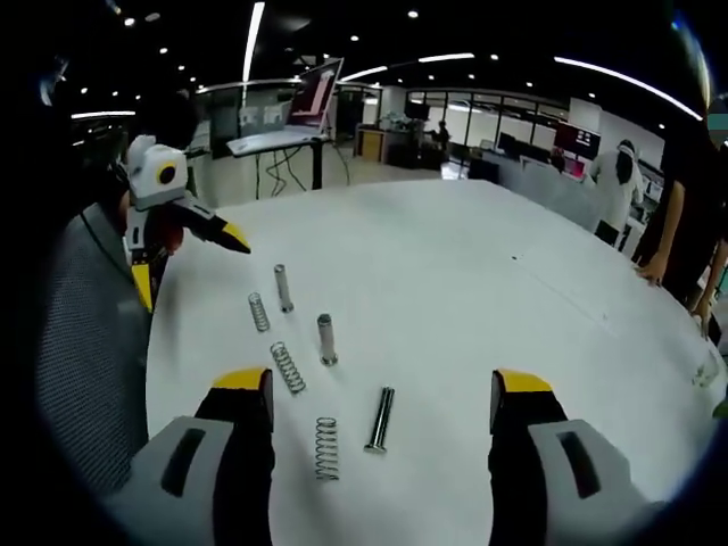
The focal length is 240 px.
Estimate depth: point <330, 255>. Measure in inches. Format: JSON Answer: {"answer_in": 14.9}
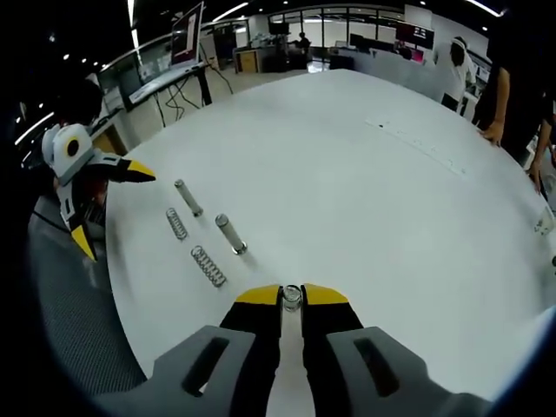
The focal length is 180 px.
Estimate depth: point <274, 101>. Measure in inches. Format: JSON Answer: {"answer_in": 18.7}
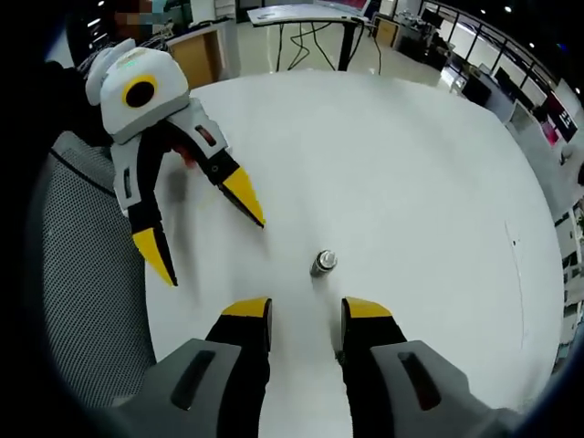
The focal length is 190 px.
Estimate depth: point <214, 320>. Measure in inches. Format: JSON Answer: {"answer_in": 6.1}
